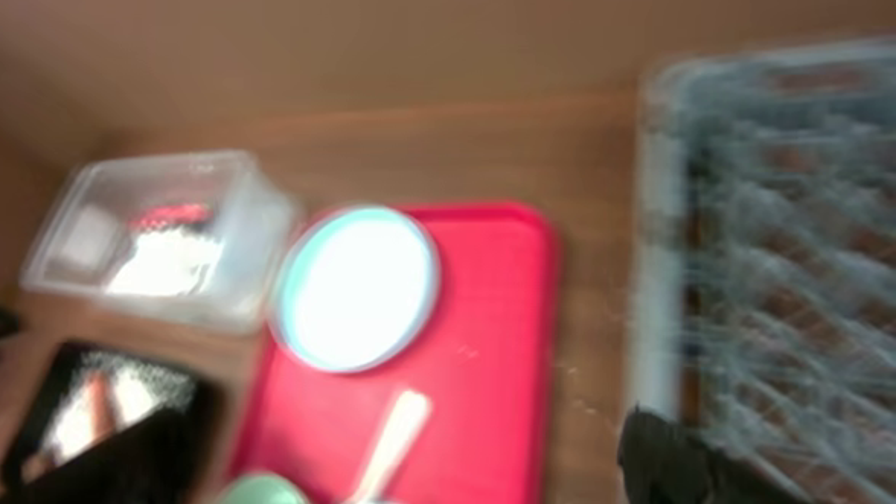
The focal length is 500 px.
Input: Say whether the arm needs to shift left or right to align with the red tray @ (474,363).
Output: Right.
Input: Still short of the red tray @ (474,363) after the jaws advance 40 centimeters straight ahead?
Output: No.
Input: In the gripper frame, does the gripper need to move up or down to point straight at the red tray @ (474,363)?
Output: Down.
